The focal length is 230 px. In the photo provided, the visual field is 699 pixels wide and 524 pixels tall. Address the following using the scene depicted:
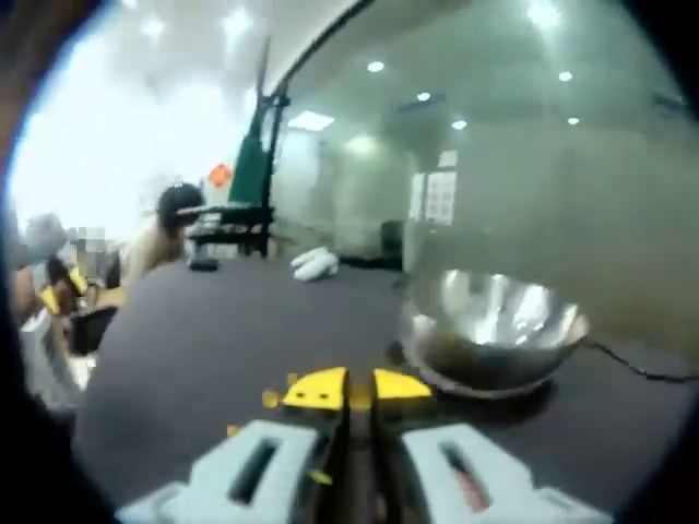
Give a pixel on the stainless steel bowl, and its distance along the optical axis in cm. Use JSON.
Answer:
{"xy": [494, 333], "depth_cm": 22.0}

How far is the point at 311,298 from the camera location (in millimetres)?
411

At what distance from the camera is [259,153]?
773 mm

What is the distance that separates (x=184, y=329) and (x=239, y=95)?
154.69 inches

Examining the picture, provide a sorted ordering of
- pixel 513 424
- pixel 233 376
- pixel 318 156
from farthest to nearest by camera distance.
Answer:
pixel 318 156 > pixel 233 376 > pixel 513 424

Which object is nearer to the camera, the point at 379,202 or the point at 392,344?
the point at 392,344

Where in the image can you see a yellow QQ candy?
[359,399]

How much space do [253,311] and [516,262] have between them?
53.7cm

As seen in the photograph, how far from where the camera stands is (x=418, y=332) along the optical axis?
6.03 inches

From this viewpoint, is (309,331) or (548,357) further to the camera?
(309,331)

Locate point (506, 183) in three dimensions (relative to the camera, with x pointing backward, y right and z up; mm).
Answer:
(-433, 337, 188)

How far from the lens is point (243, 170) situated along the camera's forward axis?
70.5 centimetres

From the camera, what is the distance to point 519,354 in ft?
0.341

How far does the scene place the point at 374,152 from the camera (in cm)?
79.1

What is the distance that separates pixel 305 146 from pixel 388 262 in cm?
101.9

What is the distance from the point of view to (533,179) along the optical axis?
14.75 inches

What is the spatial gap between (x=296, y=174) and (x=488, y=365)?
1.542m

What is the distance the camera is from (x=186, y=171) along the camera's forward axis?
292.3 cm

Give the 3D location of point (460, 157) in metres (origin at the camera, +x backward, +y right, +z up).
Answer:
(-0.520, 0.262, 0.283)
